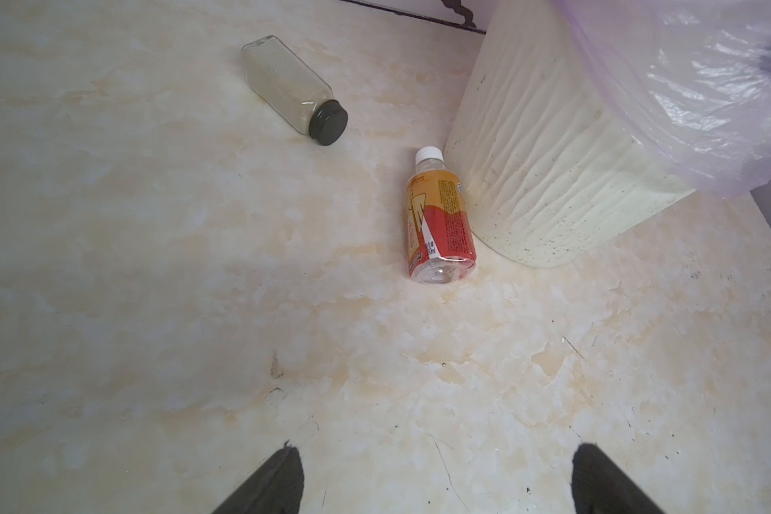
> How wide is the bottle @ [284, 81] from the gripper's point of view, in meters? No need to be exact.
0.05 m wide.
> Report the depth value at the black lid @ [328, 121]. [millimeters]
Its depth is about 338 mm.
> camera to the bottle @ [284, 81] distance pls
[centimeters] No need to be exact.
Estimated at 33 cm.
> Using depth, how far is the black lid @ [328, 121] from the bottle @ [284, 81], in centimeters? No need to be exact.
About 5 cm, straight-line.
